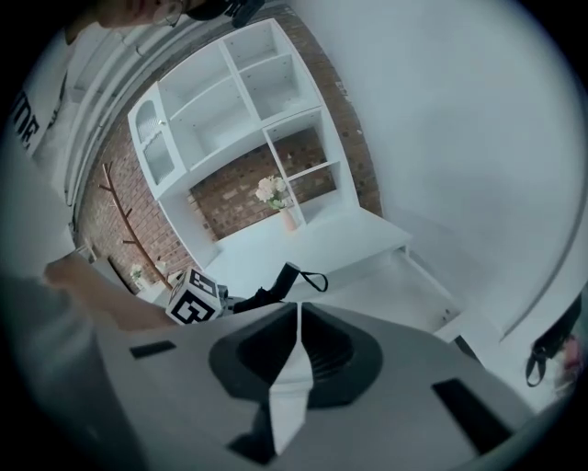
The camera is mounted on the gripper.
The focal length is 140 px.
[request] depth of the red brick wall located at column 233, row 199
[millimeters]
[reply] 924 millimeters from the camera.
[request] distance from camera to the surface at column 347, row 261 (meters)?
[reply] The depth is 0.386 meters.
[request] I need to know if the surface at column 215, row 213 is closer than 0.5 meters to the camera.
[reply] No.
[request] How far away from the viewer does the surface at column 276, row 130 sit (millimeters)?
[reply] Its depth is about 547 millimeters.
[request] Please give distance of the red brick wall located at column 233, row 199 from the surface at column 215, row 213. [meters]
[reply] Somewhere around 0.197 meters.
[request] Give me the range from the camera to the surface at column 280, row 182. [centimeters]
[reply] 60.3 centimeters.
